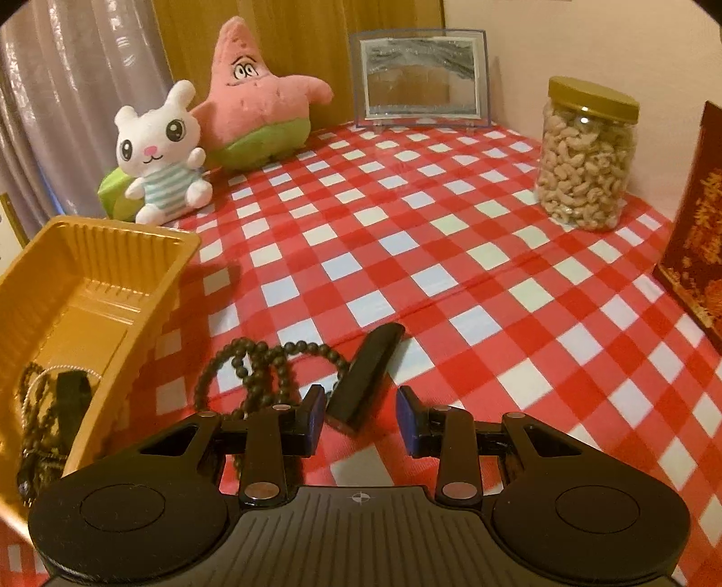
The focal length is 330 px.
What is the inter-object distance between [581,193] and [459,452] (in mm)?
290

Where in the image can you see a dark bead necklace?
[253,366]

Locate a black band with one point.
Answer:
(368, 370)

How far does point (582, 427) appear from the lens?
0.508 feet

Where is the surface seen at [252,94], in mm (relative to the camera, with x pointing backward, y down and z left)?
(-367, -290, 146)

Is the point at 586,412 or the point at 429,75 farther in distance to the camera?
the point at 429,75

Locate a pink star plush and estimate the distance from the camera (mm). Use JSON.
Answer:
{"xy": [257, 104], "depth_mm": 371}

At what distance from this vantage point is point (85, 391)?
0.600 feet

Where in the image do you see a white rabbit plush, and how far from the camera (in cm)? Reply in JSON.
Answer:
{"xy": [158, 154], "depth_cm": 32.7}

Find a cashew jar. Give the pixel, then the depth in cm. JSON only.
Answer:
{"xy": [587, 158], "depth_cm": 22.6}

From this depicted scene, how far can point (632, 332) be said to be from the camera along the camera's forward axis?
18.8 cm

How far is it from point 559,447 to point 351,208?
1.012 ft

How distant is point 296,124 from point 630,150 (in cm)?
42.1

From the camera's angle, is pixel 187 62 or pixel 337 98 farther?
pixel 337 98

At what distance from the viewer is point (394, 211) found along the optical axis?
0.323 metres

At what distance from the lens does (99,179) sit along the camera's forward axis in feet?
3.321

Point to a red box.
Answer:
[695,253]

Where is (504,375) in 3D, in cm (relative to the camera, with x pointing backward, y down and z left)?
(-18.9, 3.8, -8.6)

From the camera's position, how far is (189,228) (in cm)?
37.0

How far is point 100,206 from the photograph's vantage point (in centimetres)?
108.7

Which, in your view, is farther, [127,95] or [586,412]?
[127,95]

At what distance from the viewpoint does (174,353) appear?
240mm

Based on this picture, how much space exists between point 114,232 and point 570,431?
1.273 feet
